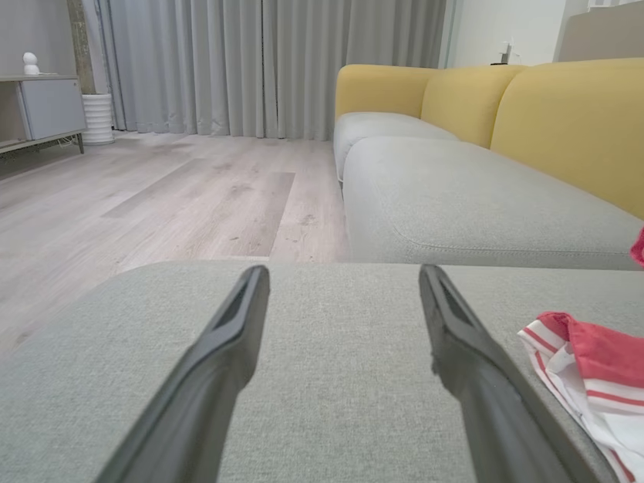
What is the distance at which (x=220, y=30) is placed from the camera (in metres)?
3.310

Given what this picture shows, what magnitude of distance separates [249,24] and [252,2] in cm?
16.8

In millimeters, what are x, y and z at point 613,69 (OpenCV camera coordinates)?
(762, -454, 929)

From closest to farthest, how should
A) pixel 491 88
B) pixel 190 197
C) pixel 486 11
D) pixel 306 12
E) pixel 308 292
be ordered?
1. pixel 308 292
2. pixel 491 88
3. pixel 190 197
4. pixel 486 11
5. pixel 306 12

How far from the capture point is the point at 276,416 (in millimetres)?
226

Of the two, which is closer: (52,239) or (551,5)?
(52,239)

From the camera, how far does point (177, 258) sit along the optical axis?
4.080 feet

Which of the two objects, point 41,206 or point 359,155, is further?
point 41,206

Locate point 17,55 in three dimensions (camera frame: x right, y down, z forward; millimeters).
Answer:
(-1916, -1168, 2405)

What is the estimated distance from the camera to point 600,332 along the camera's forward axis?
0.764ft

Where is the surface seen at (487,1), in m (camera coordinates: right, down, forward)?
(1.067, -1.555, 2.373)

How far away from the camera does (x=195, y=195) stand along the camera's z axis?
1869mm

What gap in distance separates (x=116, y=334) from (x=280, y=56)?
139.41 inches

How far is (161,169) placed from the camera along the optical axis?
2339 millimetres

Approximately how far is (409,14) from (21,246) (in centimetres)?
334.2

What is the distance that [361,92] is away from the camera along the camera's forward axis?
2.710 metres

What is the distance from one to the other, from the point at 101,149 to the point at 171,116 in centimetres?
93.9

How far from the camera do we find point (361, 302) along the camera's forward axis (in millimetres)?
347

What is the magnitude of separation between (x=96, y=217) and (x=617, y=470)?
1.756 m

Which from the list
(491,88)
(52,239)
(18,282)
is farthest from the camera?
(491,88)

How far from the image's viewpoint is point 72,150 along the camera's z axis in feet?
8.858

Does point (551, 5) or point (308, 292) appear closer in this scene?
point (308, 292)

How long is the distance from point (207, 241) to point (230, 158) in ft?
4.795
